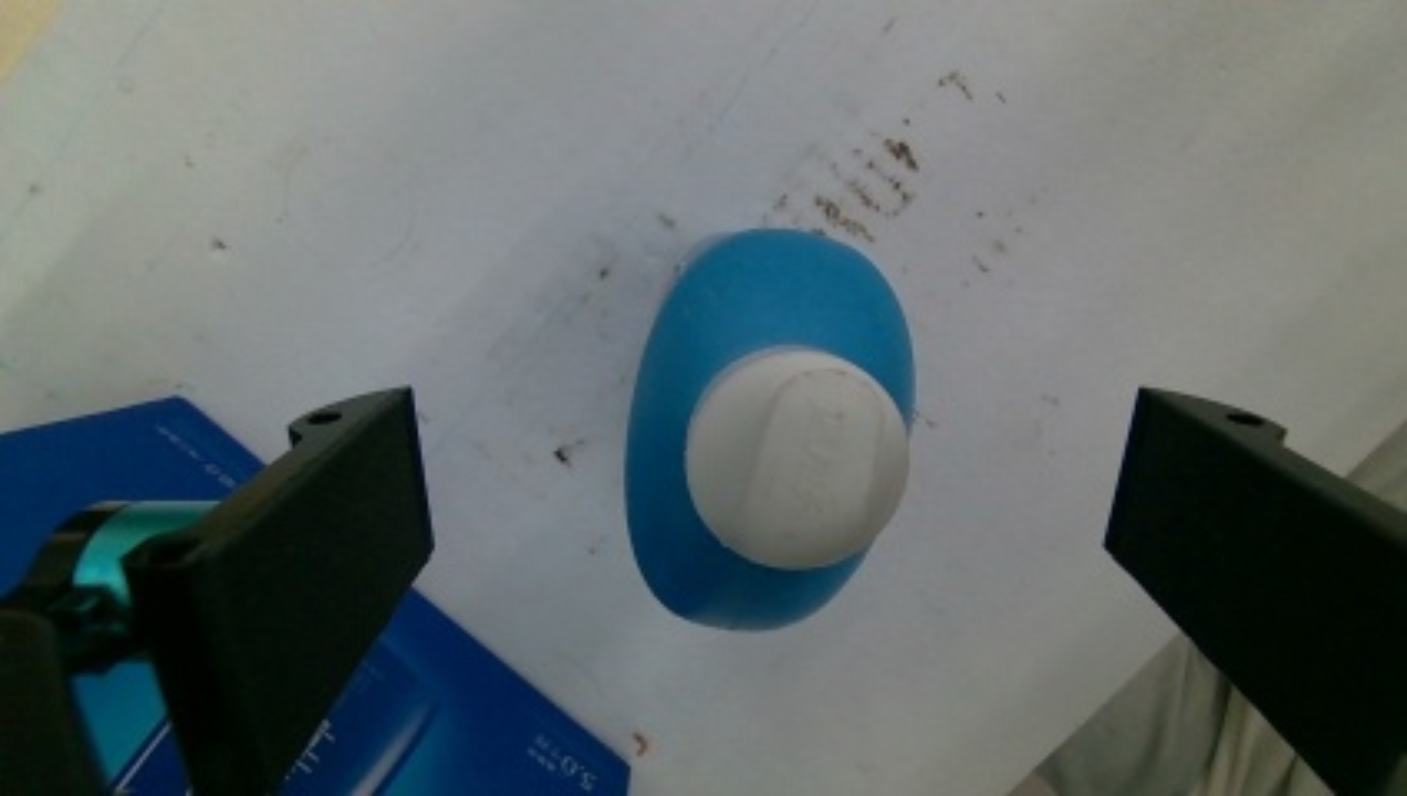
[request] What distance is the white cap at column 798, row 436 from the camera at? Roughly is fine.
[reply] 10 cm
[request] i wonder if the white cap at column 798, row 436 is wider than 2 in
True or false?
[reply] false
